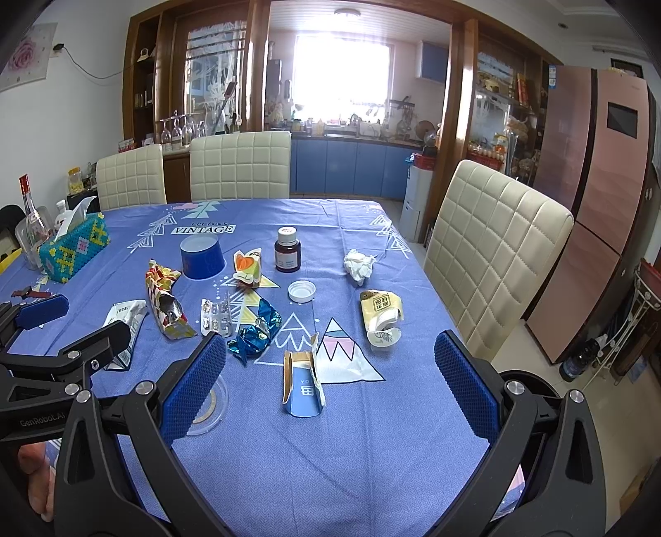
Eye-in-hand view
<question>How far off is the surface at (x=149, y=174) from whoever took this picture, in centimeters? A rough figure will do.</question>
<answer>81 cm</answer>
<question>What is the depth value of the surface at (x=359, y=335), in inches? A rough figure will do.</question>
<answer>13 in</answer>
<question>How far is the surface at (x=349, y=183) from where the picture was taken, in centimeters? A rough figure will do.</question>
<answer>322 cm</answer>
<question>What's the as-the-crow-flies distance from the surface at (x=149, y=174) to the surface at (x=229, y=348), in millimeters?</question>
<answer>948 mm</answer>
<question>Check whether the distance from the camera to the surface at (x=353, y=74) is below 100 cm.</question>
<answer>No</answer>
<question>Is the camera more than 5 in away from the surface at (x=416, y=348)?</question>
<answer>Yes</answer>
